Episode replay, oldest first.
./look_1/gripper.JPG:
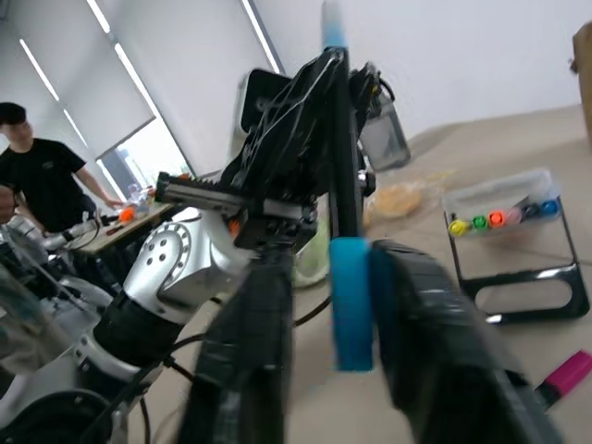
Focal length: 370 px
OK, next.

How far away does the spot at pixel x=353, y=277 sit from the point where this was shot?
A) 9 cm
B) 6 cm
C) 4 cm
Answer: A
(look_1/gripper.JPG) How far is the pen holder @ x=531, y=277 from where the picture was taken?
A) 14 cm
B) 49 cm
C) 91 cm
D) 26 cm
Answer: D
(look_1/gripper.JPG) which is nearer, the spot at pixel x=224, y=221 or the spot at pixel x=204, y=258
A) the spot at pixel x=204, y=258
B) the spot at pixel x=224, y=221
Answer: B
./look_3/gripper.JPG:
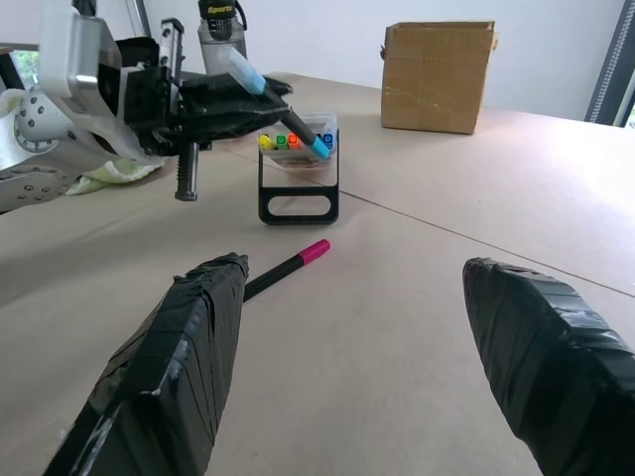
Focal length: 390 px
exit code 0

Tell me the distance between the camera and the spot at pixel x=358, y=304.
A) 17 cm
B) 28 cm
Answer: B
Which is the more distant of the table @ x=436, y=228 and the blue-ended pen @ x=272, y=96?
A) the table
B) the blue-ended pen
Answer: A
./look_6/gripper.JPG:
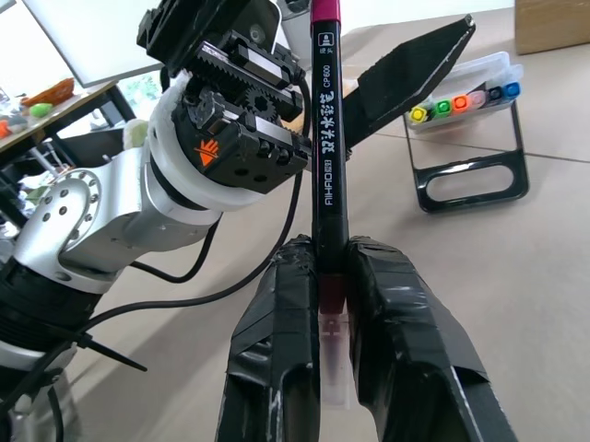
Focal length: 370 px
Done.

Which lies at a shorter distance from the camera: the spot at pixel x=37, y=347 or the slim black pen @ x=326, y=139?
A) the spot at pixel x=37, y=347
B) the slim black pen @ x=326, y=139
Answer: B
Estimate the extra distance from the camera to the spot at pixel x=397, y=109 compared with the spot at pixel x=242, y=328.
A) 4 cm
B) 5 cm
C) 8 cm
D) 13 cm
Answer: C
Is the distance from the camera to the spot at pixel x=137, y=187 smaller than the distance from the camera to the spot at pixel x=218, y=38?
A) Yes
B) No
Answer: B
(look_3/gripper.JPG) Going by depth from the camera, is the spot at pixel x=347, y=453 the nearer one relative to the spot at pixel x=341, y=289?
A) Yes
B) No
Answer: A
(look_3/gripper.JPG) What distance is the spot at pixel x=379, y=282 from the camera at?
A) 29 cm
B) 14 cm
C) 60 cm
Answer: A
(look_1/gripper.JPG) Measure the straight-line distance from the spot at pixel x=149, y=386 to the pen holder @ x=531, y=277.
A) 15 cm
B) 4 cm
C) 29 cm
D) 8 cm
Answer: C
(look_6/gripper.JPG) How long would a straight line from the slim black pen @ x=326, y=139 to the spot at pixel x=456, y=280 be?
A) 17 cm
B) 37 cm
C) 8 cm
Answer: A
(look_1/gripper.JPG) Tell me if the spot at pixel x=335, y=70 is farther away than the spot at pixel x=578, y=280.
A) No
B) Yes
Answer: A
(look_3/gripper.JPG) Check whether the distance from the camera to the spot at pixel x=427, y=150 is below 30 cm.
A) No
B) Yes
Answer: A
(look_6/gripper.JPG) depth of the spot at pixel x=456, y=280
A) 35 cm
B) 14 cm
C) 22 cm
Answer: C
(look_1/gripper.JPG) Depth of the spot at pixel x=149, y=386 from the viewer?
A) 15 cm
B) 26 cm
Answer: B
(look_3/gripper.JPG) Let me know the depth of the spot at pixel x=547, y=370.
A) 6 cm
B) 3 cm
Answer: A
